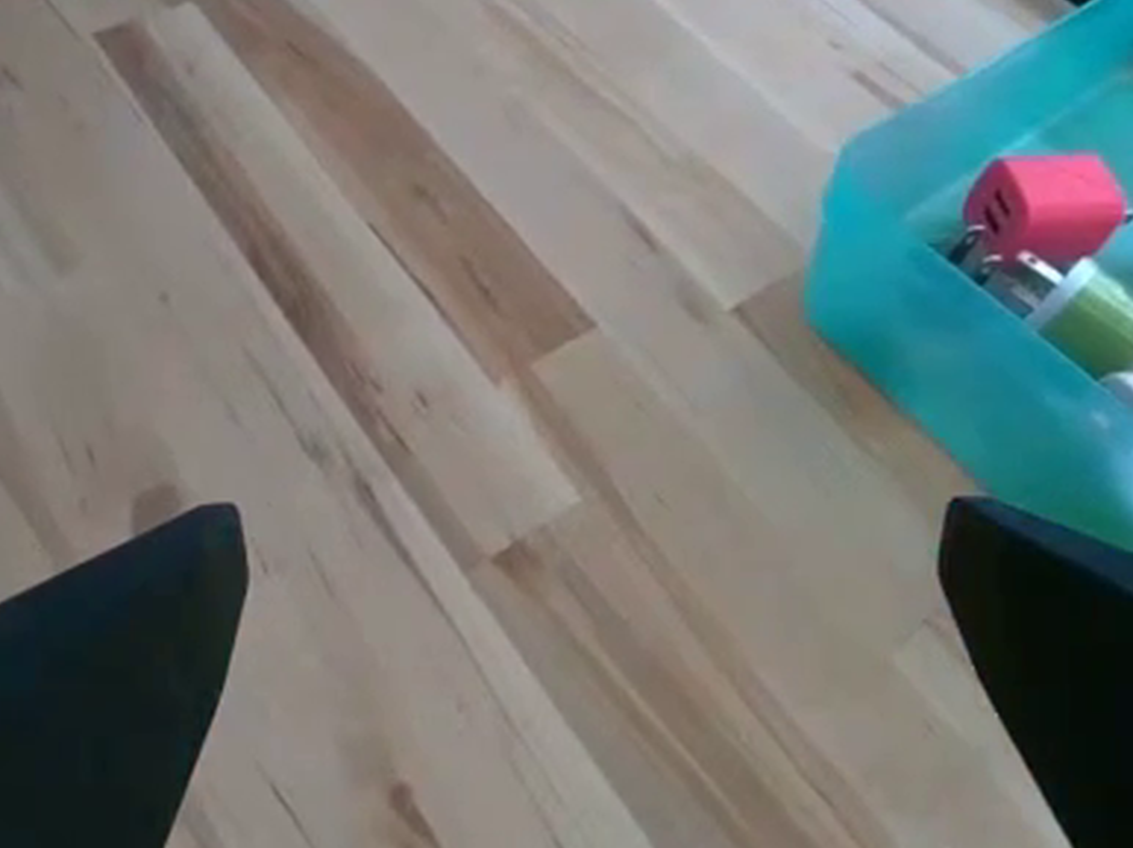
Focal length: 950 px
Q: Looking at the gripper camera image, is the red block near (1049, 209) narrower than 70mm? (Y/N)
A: Y
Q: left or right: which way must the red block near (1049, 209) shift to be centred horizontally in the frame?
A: left
